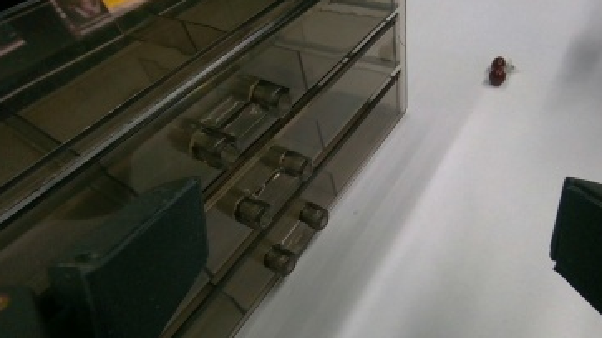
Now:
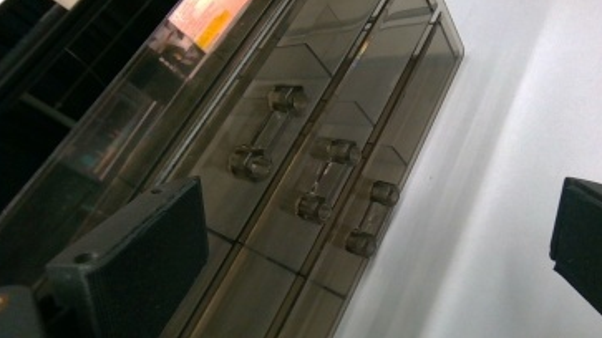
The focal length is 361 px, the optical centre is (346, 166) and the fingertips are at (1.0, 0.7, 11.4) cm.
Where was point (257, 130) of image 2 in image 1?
[228, 116]
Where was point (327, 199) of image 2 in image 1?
[272, 207]
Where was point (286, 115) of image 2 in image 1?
[266, 110]
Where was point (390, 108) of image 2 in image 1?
[340, 138]
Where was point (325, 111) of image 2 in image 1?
[290, 121]
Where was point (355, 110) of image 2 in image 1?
[314, 129]
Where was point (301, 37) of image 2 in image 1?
[294, 44]
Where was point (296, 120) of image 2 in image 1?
[272, 118]
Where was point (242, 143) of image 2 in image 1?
[209, 125]
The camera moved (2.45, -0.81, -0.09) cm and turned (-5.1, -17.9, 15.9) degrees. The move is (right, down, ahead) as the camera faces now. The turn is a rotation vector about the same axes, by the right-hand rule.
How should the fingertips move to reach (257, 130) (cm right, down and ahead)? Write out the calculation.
Same point in image 1: (228, 116)
Lens distortion: small
Corrected for the turn = (228, 116) rotated by (5.1, 17.9, -15.9) degrees = (330, 104)
Disparity in x = 330 - 257 = 73 px
Pixels from centre = 330 - 346 = -16 px
Depth = (focal length · move right - pixels from centre · move ahead) / disparity = (361 · 2.45 - (-16) · (-0.09)) / 73 = (884.45 - 1.44) / 73 = 883.01 / 73 = 12.1 cm
Right of the camera = (x - centre x) · depth / focal length = (257 - 346) · 12.1 / 361 = -3.0 cm
Down from the camera = (y - centre y) · depth / focal length = (130 - 166) · 12.1 / 361 = -1.2 cm
From the fingertips = (right, down, depth) - fingertips = (-3.0, -1.2, 12.1) - (1.0, 0.7, 11.4) = (-4.0, -1.9, 0.7) cm
Between the fingers? maybe
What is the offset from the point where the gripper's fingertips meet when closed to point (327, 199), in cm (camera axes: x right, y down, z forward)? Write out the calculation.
Same point in image 1: (272, 207)
Lens distortion: small
Corrected for the turn = (272, 207) rotated by (5.1, 17.9, -15.9) degrees = (394, 177)
Disparity in x = 394 - 327 = 67 px
Pixels from centre = 394 - 346 = 48 px
Depth = (focal length · move right - pixels from centre · move ahead) / disparity = (361 · 2.45 - 48 · (-0.09)) / 67 = (884.45 - (-4.32)) / 67 = 888.77 / 67 = 13.3 cm
Right of the camera = (x - centre x) · depth / focal length = (327 - 346) · 13.3 / 361 = -0.7 cm
Down from the camera = (y - centre y) · depth / focal length = (199 - 166) · 13.3 / 361 = 1.2 cm
From the fingertips = (right, down, depth) - fingertips = (-0.7, 1.2, 13.3) - (1.0, 0.7, 11.4) = (-1.7, 0.5, 1.9) cm
Between the fingers? no
